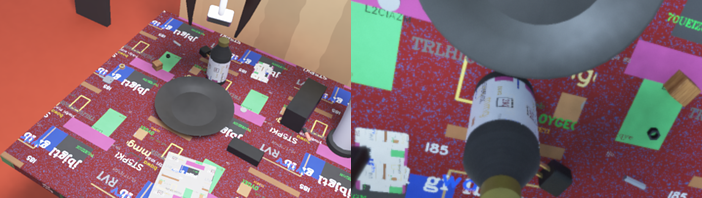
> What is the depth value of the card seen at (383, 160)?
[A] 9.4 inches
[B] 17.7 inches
B
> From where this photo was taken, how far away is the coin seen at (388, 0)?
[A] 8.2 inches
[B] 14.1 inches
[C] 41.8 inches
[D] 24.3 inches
B
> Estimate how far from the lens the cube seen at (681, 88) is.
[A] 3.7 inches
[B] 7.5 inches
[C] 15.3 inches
C
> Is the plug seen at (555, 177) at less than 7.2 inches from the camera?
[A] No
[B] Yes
A
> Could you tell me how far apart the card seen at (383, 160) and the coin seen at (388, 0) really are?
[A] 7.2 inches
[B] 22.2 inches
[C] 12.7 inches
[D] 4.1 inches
A
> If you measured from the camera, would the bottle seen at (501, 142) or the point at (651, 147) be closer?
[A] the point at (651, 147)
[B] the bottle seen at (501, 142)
B
